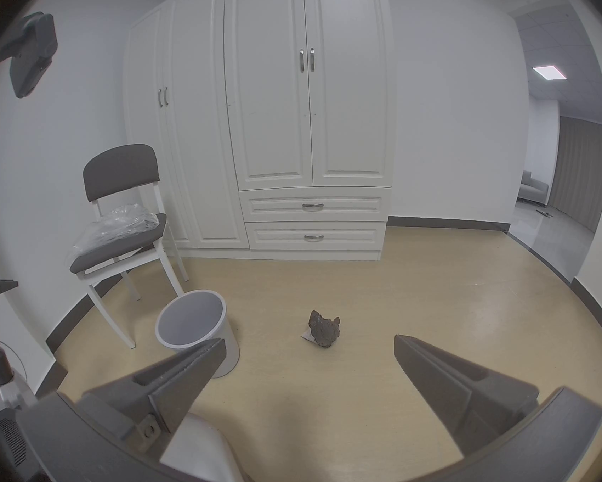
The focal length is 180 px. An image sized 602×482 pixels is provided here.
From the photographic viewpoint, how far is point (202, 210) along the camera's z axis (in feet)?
3.391

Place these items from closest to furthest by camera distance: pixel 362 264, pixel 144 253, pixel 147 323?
pixel 144 253 → pixel 147 323 → pixel 362 264

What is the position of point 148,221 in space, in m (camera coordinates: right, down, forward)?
(-0.527, -0.072, 0.525)

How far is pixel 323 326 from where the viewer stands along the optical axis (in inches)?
20.42

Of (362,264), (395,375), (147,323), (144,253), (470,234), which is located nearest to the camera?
(395,375)

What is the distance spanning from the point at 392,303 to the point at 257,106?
110.2 cm

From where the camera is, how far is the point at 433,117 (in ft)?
3.394

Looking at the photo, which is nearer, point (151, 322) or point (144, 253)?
point (144, 253)

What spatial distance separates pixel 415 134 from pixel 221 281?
5.476ft

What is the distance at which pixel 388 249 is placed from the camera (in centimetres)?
116.2

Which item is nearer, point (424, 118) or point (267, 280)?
point (267, 280)

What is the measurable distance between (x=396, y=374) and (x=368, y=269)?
0.593 m

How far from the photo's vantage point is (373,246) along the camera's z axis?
3.300ft

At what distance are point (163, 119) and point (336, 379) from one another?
1469mm

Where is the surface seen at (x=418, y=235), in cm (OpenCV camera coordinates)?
(95.1, -5.4, 133.0)

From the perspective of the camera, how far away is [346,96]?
26.70 inches

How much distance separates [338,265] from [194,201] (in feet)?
3.081

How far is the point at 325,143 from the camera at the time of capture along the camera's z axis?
0.792 meters

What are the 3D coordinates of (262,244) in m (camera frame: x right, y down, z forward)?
(-0.231, 0.019, 1.095)

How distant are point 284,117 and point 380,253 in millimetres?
884

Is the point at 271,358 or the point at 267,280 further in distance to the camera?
the point at 267,280

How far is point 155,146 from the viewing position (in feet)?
2.826

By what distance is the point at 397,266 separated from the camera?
3.247 ft
